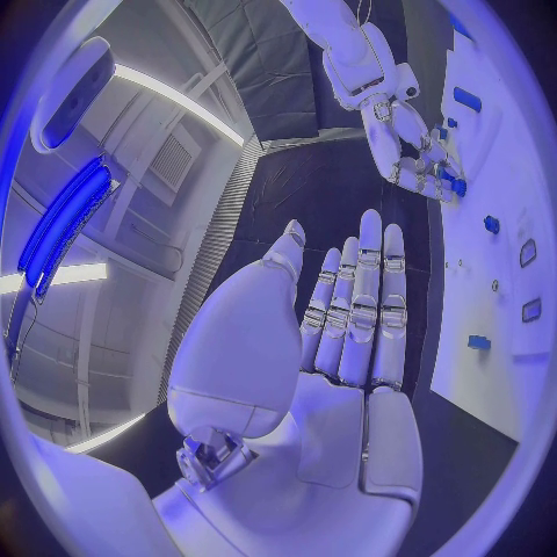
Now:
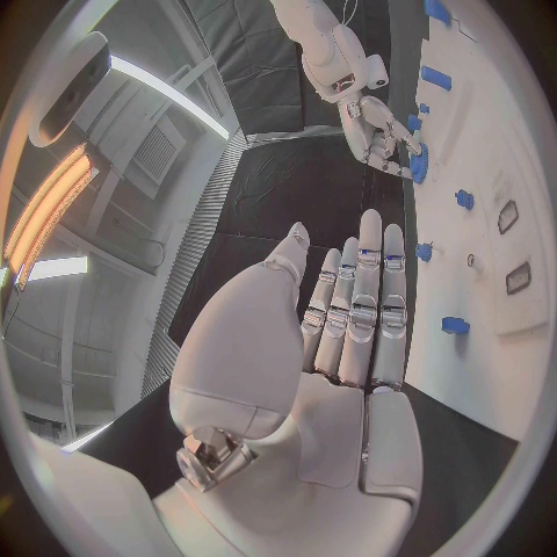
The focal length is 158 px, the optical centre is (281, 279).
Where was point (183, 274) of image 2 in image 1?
[202, 280]
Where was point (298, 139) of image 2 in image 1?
[314, 144]
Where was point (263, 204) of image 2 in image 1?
[282, 211]
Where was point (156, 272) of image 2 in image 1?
[174, 277]
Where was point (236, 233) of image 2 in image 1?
[254, 240]
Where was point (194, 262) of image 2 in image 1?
[212, 268]
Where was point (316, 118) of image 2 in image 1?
[331, 124]
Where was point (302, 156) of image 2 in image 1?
[319, 161]
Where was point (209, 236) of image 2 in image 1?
[227, 242]
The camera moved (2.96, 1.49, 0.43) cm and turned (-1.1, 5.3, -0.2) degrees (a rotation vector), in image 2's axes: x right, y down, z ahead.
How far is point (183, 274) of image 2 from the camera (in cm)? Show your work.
Match in image 1: (202, 280)
Lens distortion: too large to triangulate
Depth ≈ 130.4 cm
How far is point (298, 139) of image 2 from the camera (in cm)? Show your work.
Match in image 1: (314, 144)
Lens distortion: too large to triangulate
Depth ≈ 110.1 cm
